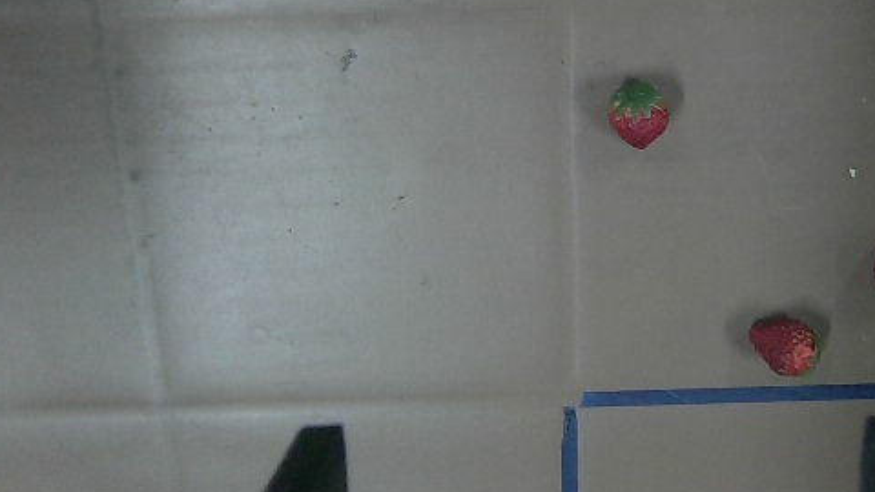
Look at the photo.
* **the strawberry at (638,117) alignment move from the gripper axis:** right by 41 millimetres, up by 42 millimetres
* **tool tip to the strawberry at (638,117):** 293 millimetres
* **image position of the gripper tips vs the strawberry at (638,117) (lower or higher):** lower
